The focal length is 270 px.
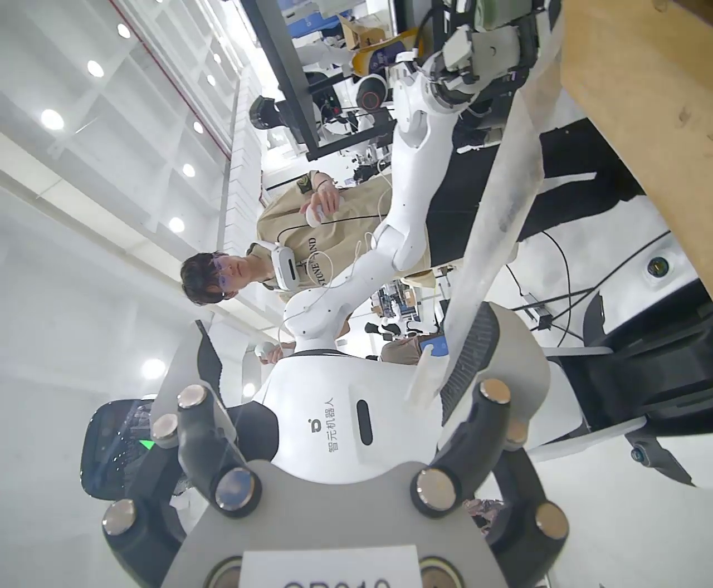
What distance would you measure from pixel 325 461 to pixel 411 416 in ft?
0.519

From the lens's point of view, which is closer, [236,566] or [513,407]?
[236,566]

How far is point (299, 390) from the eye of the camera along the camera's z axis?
0.448m

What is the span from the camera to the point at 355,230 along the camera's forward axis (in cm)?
83.5

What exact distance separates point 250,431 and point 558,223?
924 millimetres

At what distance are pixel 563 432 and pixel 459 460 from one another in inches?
21.85

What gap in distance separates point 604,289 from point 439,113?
0.720 m

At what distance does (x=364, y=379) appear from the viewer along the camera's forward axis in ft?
1.486

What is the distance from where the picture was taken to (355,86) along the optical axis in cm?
145.5

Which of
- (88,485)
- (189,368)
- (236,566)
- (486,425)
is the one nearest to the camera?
(236,566)

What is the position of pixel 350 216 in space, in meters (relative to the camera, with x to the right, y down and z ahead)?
(0.000, -0.248, 0.839)

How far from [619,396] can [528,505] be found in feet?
2.655

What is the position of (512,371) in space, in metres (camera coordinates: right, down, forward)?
(0.049, 0.022, 0.079)

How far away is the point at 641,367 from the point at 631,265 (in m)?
0.244

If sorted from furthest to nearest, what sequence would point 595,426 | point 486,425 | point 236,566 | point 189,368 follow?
point 595,426, point 189,368, point 486,425, point 236,566

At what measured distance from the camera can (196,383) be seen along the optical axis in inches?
3.33

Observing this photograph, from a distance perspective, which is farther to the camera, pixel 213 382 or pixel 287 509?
pixel 213 382

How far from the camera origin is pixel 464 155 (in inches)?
31.63

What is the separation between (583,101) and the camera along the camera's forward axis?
20.1 centimetres

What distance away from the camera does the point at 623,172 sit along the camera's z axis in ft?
2.166

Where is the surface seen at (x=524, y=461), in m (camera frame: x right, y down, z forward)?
(0.051, 0.048, 0.076)

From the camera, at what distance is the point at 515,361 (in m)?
0.081

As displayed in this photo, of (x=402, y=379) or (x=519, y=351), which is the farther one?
(x=402, y=379)
